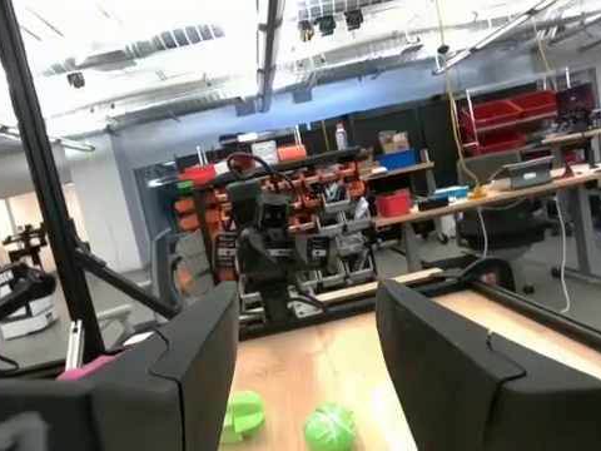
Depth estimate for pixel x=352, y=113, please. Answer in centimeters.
about 530 cm
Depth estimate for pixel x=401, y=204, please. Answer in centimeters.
about 251 cm
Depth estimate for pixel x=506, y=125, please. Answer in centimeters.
about 490 cm
